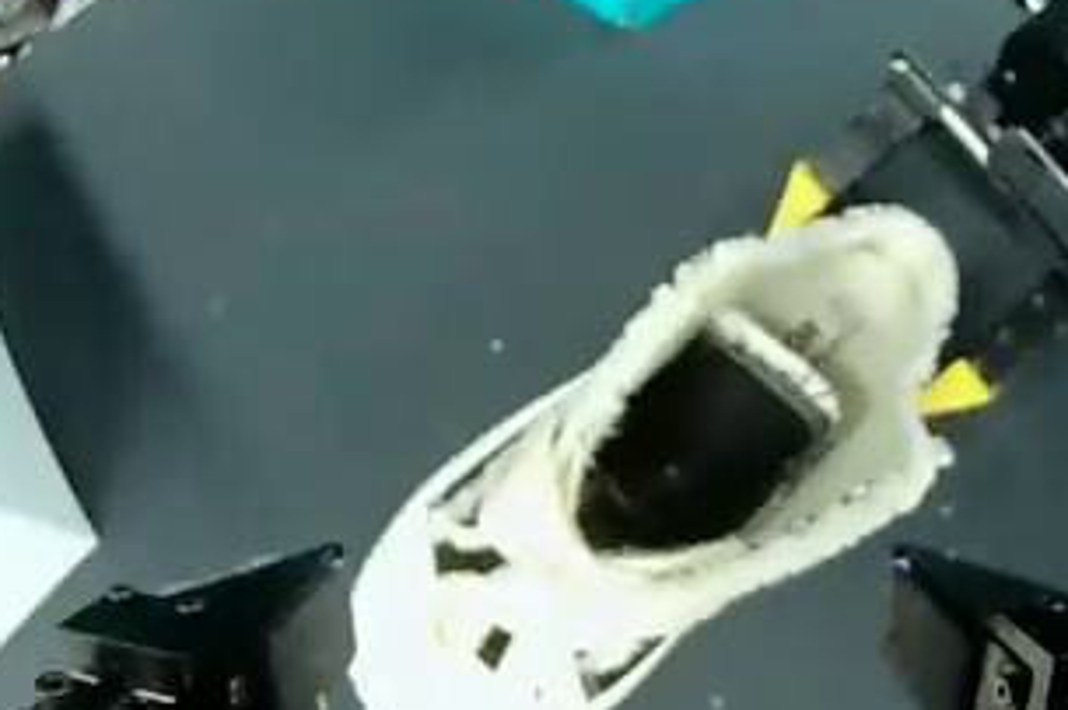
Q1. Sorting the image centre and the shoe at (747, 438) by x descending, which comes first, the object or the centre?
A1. the object

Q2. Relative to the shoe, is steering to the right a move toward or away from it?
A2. toward

